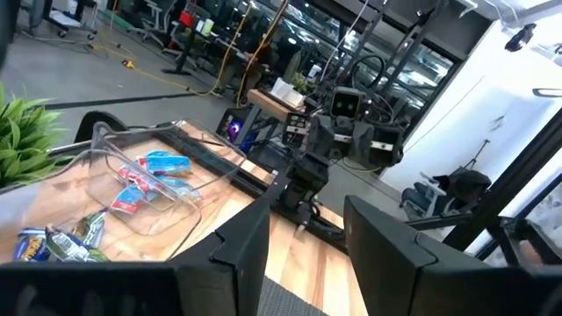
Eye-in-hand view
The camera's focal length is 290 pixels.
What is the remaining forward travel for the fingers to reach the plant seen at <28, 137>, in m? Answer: 0.187
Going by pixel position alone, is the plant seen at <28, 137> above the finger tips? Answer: yes
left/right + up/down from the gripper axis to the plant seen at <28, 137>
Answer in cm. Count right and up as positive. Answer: -27.7, -2.2
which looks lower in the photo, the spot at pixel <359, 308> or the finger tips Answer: the spot at pixel <359, 308>
